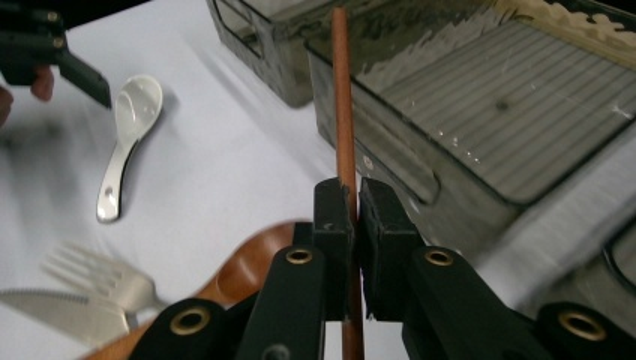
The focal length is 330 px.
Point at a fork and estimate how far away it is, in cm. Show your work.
Location: (98, 275)
Endpoints: (99, 296), (115, 261)
Span in pixels = √((115 − 99)² + (296 − 261)²) = 38 px
Real span ≈ 2.2 cm
Depth = focal length × real span ÷ span in pixels = 330 × 2.2 ÷ 38 = 19.1 cm
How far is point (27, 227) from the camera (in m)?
0.232
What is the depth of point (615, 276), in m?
0.172
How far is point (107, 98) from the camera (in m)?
0.232
